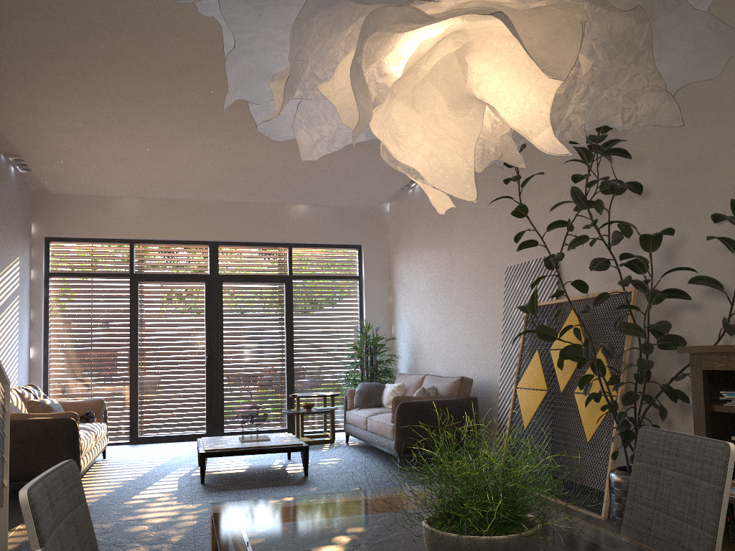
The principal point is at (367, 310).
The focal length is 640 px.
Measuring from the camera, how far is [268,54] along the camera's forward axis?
1364mm

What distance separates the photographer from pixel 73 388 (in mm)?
8823

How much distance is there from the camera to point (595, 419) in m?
4.63

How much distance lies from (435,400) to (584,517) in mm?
4871

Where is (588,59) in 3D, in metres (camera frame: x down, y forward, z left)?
(-0.54, 1.36, -0.47)

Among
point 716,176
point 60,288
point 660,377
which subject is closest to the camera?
point 716,176

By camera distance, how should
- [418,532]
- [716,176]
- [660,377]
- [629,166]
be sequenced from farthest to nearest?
[629,166]
[660,377]
[716,176]
[418,532]

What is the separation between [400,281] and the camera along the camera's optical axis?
9594 millimetres

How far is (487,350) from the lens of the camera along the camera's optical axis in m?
6.88

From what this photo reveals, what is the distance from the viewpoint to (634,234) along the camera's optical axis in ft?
15.2

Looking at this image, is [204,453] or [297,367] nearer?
[204,453]

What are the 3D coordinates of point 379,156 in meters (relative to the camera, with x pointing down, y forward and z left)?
(-1.76, 7.22, -0.13)

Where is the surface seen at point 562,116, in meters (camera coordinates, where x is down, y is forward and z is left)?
(-0.46, 1.50, -0.46)

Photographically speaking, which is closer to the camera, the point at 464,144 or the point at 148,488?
the point at 464,144

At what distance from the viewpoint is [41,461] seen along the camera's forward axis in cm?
547

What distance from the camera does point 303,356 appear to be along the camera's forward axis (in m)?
9.74

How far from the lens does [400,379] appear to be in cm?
838

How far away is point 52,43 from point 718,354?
4747 millimetres

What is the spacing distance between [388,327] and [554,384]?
16.1 feet

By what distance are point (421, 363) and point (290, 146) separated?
3546 mm

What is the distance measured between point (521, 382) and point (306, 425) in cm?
471

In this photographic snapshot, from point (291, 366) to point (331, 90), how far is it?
855 centimetres

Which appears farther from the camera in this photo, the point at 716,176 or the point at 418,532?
the point at 716,176
